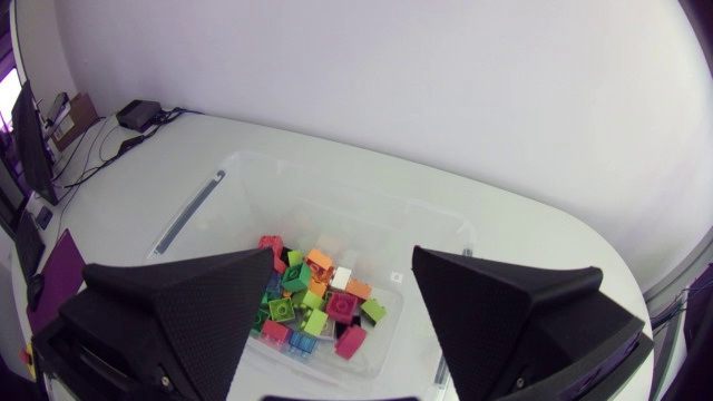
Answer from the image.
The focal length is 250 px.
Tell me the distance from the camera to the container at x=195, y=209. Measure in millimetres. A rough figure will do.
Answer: about 240 millimeters
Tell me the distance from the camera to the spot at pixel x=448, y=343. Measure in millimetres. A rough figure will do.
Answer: about 72 millimeters
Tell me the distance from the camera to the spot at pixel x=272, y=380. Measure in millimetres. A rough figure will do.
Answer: about 253 millimeters
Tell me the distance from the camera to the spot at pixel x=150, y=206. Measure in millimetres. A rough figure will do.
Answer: about 440 millimeters
